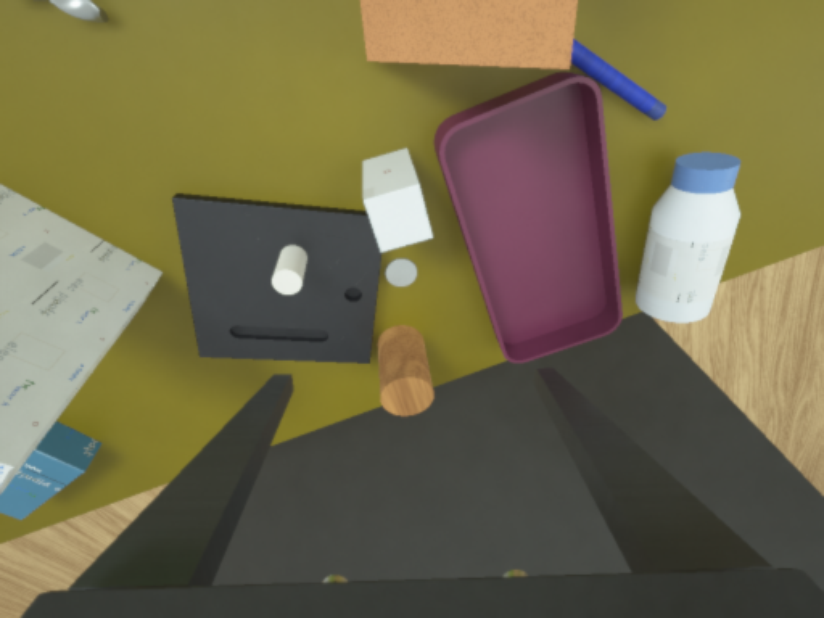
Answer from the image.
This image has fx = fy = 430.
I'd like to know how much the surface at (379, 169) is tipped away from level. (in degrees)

90°.

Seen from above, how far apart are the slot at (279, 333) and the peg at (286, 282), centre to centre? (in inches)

2.3 in.

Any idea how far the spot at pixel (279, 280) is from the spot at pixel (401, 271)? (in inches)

3.1 in.

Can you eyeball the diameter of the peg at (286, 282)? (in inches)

0.6 in.

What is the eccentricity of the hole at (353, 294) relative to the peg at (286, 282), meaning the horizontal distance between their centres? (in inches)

1.7 in.

